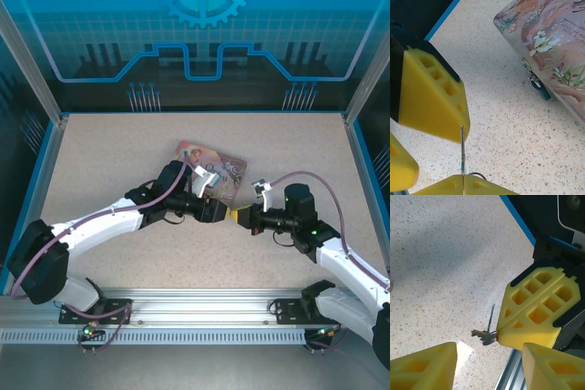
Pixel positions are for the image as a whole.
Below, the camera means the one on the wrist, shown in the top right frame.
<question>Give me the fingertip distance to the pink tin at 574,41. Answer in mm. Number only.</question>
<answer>185</answer>
